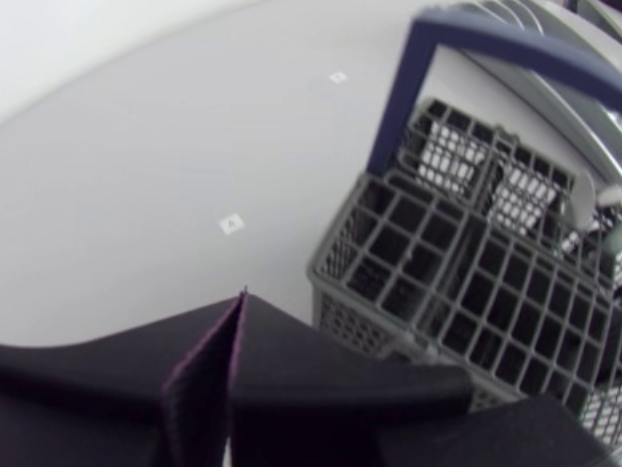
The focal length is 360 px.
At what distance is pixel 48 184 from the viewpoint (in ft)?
1.078

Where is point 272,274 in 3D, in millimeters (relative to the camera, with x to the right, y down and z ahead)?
(-30, 32, 284)

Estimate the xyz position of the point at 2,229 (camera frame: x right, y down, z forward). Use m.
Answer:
(-0.340, 0.002, 0.296)

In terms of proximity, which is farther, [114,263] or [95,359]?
[114,263]

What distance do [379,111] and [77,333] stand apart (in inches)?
14.70

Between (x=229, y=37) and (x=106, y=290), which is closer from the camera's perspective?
(x=106, y=290)

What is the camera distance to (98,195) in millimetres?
321

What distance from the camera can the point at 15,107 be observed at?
0.397 meters

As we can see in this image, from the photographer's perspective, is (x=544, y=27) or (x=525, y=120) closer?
(x=525, y=120)

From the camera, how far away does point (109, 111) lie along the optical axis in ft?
1.277

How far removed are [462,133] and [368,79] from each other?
0.835 ft

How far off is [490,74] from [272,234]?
0.386 m

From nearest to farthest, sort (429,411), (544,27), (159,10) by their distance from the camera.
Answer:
(429,411)
(159,10)
(544,27)

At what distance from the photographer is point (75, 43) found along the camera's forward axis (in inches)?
15.77

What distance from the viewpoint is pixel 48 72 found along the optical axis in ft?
1.319

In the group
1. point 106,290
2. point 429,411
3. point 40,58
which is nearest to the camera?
point 429,411

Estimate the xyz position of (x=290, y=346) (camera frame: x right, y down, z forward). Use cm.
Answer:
(-0.3, 2.0, 6.4)

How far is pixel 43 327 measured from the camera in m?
0.248

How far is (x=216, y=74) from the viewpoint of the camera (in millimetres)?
419

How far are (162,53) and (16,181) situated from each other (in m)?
0.279

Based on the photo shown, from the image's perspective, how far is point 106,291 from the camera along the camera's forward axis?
10.63 inches

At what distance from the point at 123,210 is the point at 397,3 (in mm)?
560

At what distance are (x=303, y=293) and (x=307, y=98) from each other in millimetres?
230
